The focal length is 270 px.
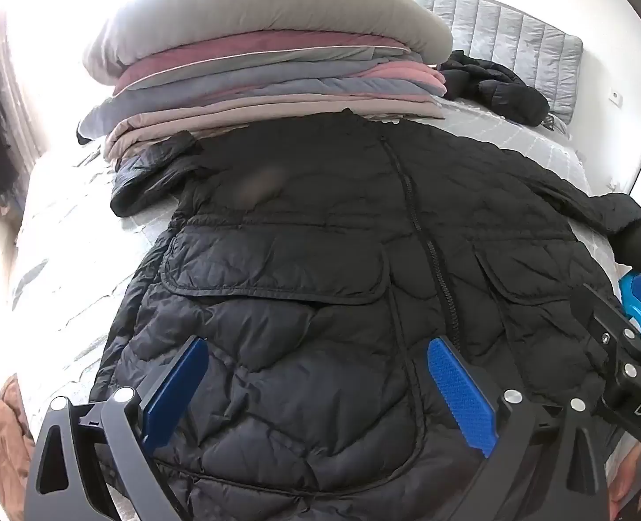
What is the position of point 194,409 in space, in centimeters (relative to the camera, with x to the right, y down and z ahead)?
(-8.7, 10.4, 15.4)

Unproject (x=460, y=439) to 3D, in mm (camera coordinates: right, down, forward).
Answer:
(95, 120, 136)

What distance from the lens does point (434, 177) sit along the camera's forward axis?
0.363 meters

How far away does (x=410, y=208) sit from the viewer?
1.030 feet

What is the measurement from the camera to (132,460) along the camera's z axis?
3.8cm

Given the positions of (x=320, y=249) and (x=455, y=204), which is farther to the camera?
(x=455, y=204)

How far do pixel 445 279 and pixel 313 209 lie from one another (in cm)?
16.2

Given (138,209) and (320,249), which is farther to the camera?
(138,209)

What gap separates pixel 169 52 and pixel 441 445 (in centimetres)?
70.5

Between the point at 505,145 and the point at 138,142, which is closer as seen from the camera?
the point at 138,142

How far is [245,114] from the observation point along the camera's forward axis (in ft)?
1.622

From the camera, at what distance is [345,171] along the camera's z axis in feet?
1.187

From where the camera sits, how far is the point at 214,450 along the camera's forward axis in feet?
0.438

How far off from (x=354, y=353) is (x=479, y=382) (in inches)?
4.77

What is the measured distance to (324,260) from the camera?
0.823ft

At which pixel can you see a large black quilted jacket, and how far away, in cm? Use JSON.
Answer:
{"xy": [318, 247], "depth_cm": 26.3}

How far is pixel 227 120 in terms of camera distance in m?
0.485

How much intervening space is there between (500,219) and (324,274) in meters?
0.256
